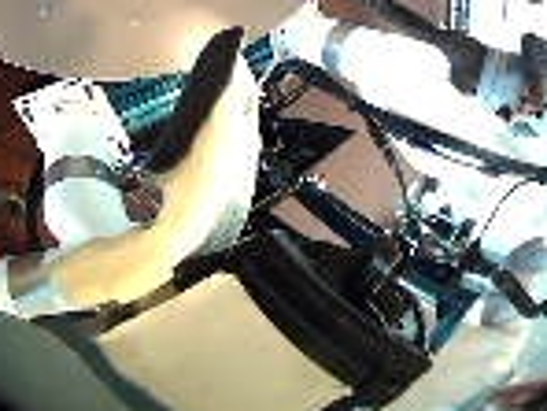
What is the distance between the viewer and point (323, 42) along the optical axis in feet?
1.39

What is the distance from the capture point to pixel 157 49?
0.32 metres

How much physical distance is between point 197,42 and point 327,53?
21.9 centimetres

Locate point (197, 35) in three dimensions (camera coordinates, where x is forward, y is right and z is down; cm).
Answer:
(33.0, -10.7, -21.1)

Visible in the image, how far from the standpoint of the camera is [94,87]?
36.3 cm

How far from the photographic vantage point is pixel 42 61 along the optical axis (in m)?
0.26

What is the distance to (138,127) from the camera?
0.47 m

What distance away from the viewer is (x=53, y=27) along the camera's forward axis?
9.19 inches

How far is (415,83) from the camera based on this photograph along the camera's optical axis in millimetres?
334

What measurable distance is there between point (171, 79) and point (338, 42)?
0.29 m

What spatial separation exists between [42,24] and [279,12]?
34.3 cm

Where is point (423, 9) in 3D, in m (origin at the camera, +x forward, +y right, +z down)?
(2.073, 1.501, -1.603)

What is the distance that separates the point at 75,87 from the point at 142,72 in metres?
0.12

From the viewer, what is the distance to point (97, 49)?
279 millimetres

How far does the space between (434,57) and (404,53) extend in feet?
0.15

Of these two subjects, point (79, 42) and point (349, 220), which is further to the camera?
point (349, 220)

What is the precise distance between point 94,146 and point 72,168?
0.262 feet

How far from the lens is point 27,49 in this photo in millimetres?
239

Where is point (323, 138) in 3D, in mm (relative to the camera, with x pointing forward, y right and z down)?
(550, 93, -120)
